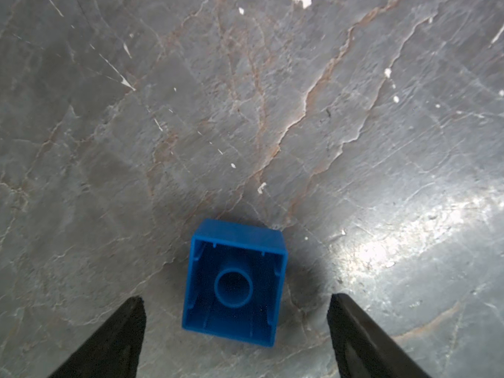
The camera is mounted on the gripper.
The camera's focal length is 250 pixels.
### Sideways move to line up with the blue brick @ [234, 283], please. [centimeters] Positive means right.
-0.1

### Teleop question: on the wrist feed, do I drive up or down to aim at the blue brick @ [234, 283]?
up

